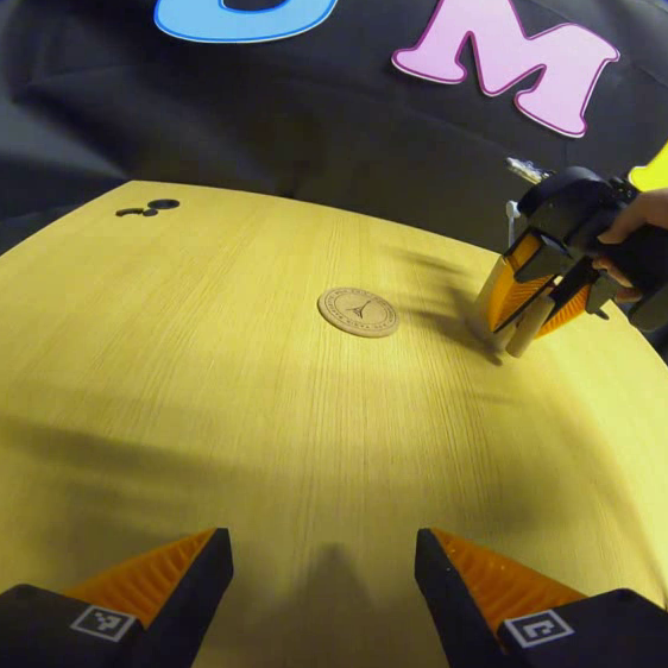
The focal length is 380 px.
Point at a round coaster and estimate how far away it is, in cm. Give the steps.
Location: (360, 314)
Endpoints: (319, 299), (397, 325)
Apparent size = √((397 - 319)² + (325 - 299)²) = 82 px
Physical size ≈ 8.9 cm
Depth = focal length · physical size / apparent size = 380 · 8.9 / 82 = 41.2 cm
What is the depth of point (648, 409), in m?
0.417
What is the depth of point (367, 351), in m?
0.357
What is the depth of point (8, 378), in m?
0.216
